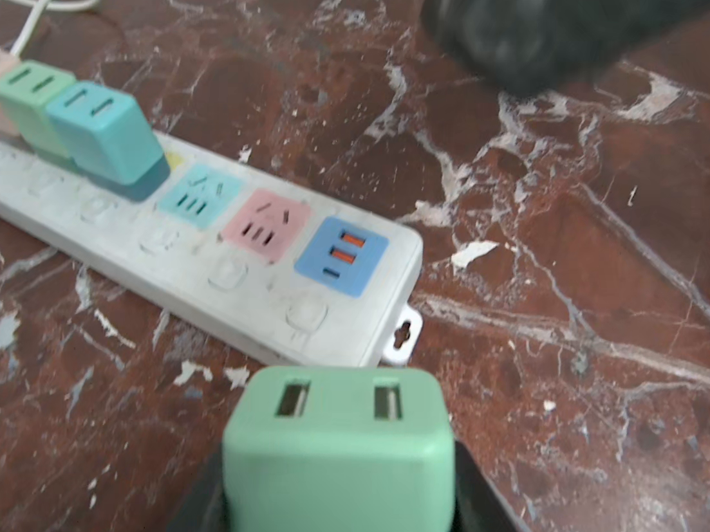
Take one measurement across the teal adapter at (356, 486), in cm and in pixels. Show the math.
True size: about 3.9 cm
Opposite edges: (224, 486), (454, 486)
Size in pixels = 454 - 224 = 230 px
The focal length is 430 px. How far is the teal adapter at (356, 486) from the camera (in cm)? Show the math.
Depth = focal length * true size / size in pixels = 430 * 3.9 / 230 = 7.3 cm
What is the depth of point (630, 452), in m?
0.174
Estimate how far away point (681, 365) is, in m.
0.194
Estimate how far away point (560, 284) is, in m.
0.222
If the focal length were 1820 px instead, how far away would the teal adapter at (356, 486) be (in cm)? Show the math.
Depth = focal length * true size / size in pixels = 1820 * 3.9 / 230 = 30.9 cm
